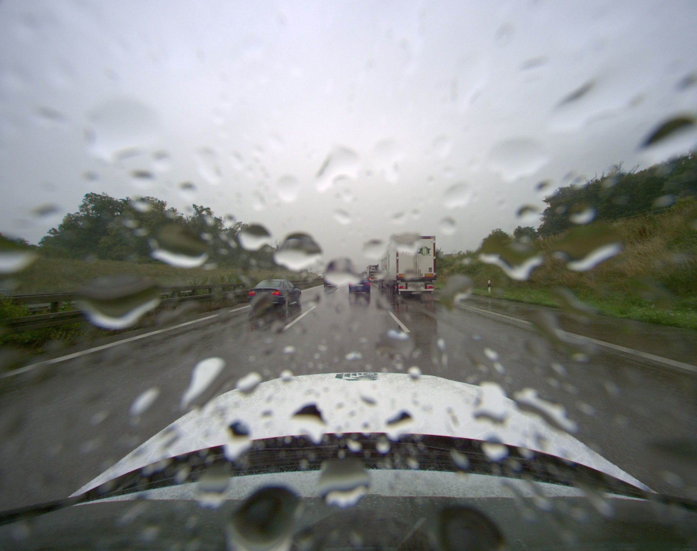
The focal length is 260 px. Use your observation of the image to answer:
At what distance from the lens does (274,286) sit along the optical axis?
11969 millimetres

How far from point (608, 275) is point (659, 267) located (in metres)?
1.84

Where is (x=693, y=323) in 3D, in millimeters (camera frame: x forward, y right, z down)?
(6963, 9080, 1300)

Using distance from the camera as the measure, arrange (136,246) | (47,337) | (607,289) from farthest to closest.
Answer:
1. (136,246)
2. (607,289)
3. (47,337)

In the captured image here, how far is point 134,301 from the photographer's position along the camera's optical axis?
9.86 m

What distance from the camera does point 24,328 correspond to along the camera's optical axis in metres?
5.51

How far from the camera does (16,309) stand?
542 cm

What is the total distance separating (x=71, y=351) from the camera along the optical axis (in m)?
6.05

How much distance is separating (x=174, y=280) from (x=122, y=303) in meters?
44.5

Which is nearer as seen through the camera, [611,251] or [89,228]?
[611,251]

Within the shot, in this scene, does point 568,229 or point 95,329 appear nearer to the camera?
point 95,329

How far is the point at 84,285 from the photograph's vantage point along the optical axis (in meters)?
31.1

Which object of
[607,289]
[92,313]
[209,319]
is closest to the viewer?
[92,313]

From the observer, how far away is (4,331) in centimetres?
522

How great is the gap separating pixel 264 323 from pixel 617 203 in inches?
4263

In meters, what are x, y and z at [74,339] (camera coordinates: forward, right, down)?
(6.39, -6.84, 1.59)

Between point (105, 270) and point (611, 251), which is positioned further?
point (105, 270)

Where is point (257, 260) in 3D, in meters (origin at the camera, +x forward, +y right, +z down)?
(11.84, -4.35, -0.62)

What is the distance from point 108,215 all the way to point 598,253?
101 metres

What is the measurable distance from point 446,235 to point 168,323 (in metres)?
15.1

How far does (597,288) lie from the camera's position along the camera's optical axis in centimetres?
1337

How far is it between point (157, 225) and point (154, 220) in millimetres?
1321

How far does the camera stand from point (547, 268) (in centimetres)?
1787
